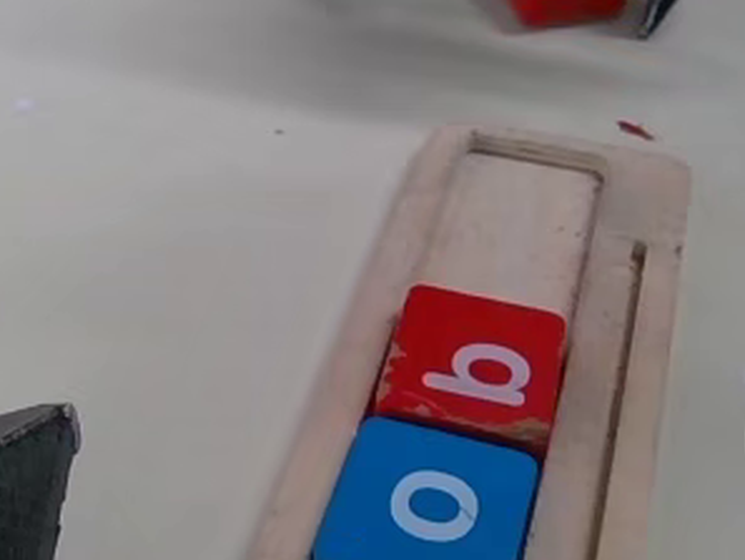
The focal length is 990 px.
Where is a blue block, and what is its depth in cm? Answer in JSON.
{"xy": [430, 511], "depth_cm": 15.8}
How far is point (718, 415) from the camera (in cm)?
18.1
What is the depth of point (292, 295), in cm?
20.1
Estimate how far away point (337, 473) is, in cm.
16.9
